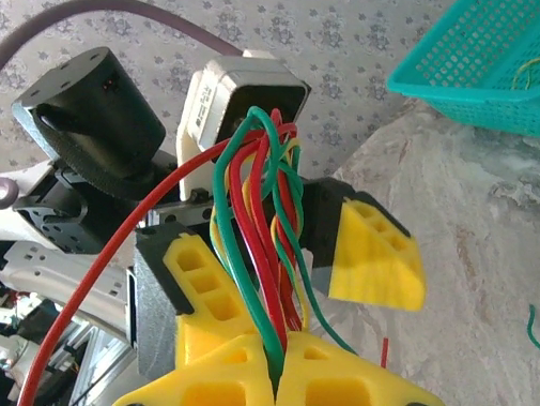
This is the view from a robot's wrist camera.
Query: Which is further off, point (479, 242) or point (482, 333)?
Result: point (479, 242)
Query: How much further from the lens than point (51, 245) is point (386, 328) (inches)?
Result: 4.5 inches
Query: Guess how far point (127, 348) is from the lens. (Unit: inches)
Result: 36.3 inches
